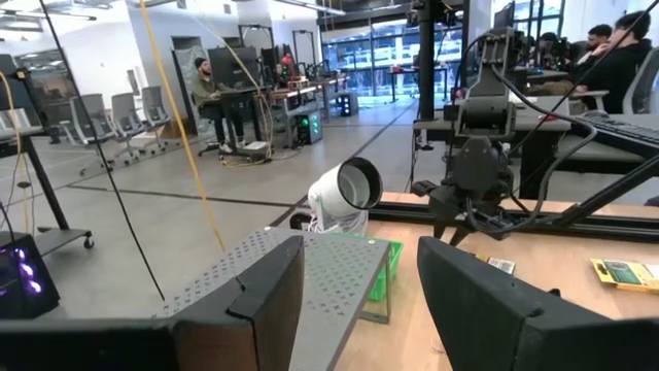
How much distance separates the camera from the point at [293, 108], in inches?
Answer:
205.8 inches
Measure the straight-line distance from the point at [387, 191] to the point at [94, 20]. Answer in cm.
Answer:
501.2 centimeters
